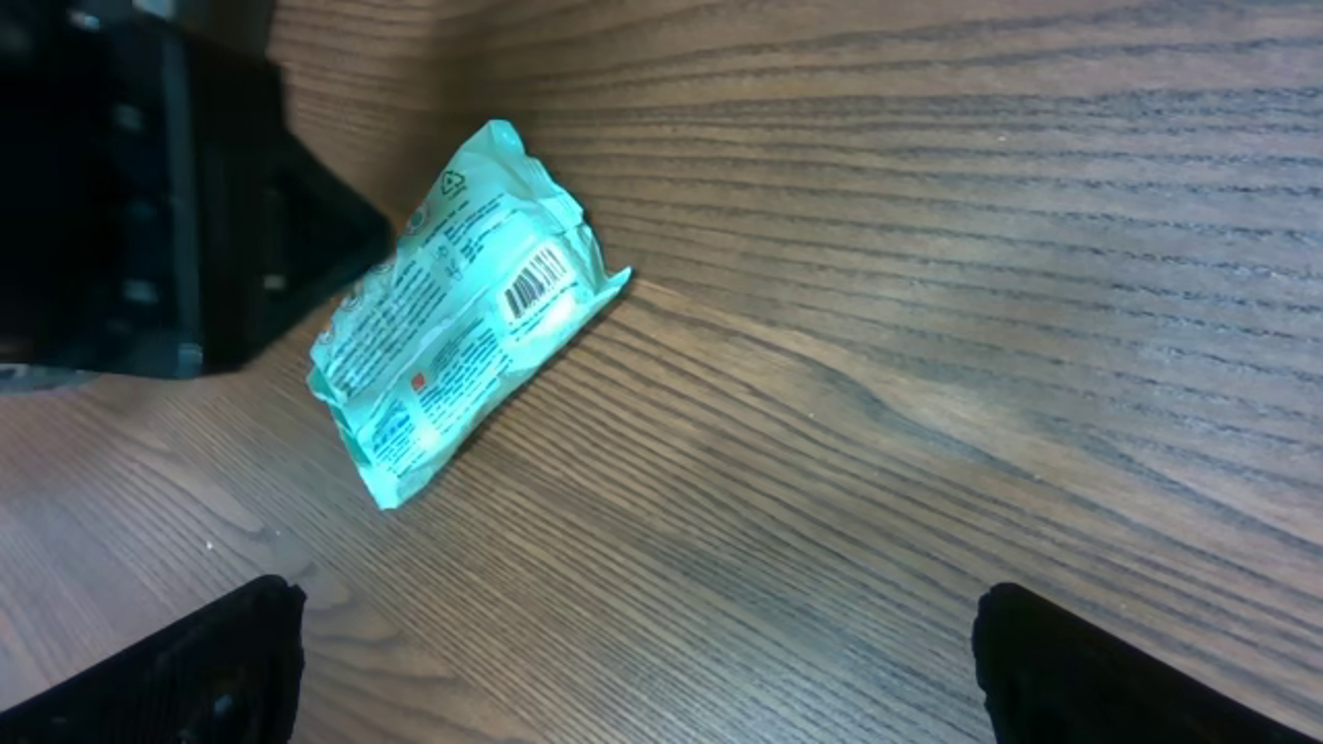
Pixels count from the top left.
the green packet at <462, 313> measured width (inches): 2.5
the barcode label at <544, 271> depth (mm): 214
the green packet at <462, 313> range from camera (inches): 9.0
